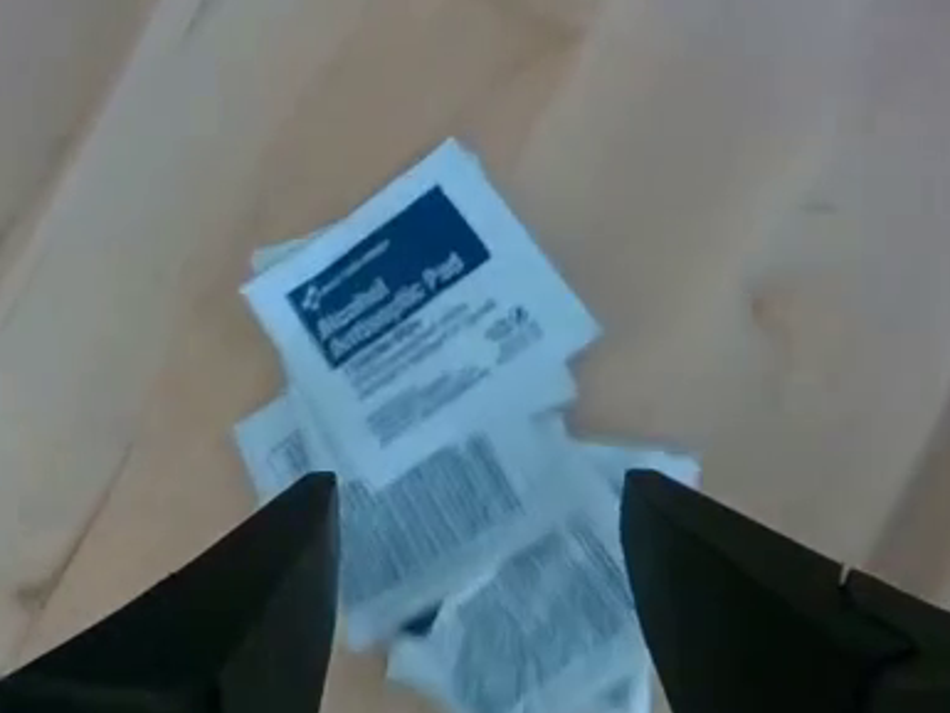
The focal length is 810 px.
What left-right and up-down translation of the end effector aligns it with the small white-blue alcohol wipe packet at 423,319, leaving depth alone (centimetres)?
1.0 centimeters to the left, 1.3 centimeters up
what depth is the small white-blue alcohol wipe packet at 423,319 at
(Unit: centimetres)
15.2 centimeters
